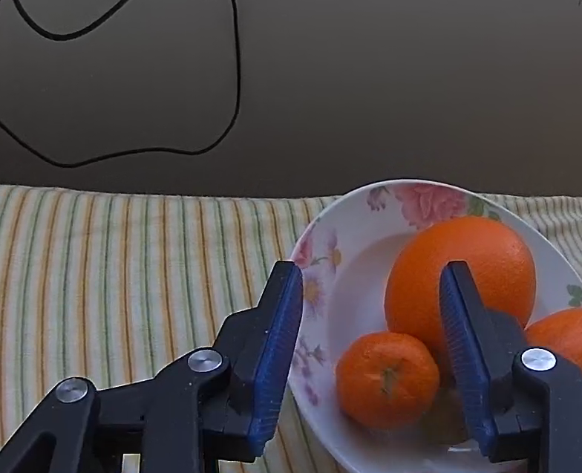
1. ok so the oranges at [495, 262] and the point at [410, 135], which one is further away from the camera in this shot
The point at [410, 135]
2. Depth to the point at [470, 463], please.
6.6 inches
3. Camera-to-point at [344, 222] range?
8.5 inches
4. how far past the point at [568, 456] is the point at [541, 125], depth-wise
18.8 inches
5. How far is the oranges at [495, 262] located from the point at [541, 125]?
18.4 inches
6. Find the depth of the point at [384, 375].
6.0 inches
